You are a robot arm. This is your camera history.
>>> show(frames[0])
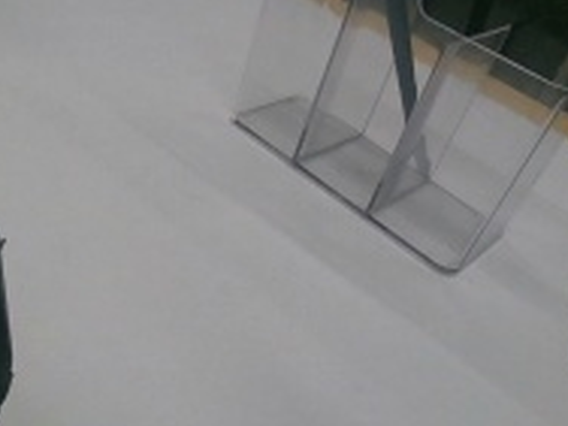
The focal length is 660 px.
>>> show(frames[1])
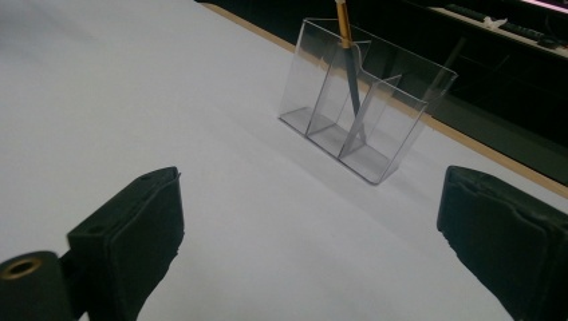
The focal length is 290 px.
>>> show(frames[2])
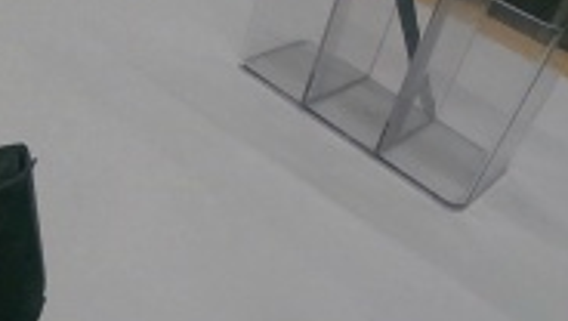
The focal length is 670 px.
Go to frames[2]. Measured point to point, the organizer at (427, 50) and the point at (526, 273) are 3.7 inches apart.
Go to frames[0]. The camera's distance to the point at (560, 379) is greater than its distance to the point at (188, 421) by 2.4 inches.
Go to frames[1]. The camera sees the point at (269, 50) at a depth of 19.1 inches.
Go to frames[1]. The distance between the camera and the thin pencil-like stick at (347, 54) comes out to 9.2 inches.
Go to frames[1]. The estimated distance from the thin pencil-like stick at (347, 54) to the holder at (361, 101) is 1.5 inches.
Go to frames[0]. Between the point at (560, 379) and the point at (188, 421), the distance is 5.4 inches.
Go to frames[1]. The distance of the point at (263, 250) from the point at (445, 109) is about 66.2 inches.
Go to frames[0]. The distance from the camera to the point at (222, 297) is 8.7 inches.
